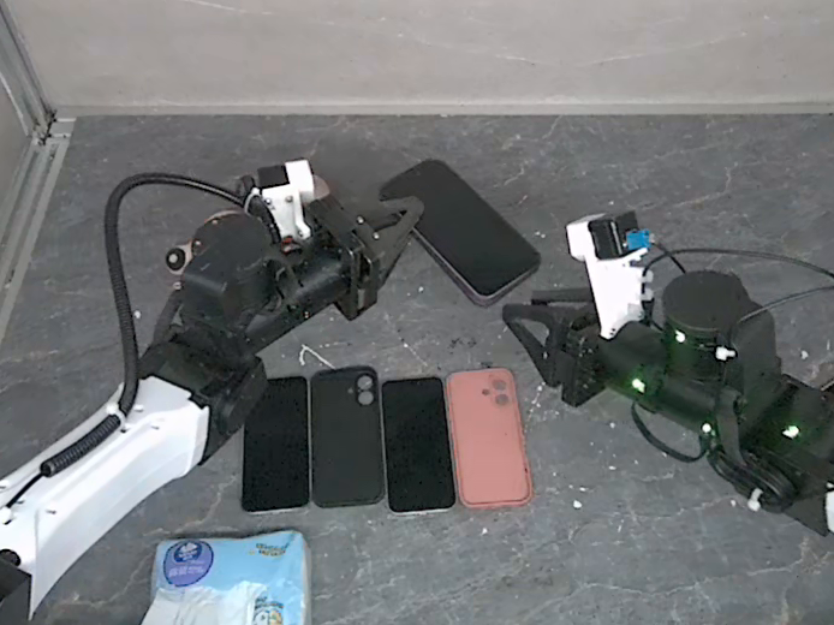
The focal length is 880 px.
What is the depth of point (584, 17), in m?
1.144
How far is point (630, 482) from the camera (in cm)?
90.0
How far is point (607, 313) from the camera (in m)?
0.675
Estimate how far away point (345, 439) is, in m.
0.915
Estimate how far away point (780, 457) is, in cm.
56.3
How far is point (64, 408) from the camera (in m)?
0.948
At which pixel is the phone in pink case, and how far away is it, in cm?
(418, 459), 90.1 cm
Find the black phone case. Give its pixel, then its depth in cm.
(346, 404), 95.1 cm
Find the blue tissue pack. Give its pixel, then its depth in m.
(276, 561), 0.794 m
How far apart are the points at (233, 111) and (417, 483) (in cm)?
60.0
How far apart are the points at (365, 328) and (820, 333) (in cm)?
52.7
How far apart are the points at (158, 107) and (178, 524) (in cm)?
61.6
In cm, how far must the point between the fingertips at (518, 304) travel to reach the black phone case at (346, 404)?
28.3
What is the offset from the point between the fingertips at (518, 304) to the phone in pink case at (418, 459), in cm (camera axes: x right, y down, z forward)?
-8.7, 17.8, 13.8
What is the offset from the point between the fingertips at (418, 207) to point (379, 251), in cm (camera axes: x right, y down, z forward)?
-3.2, 3.5, -6.1
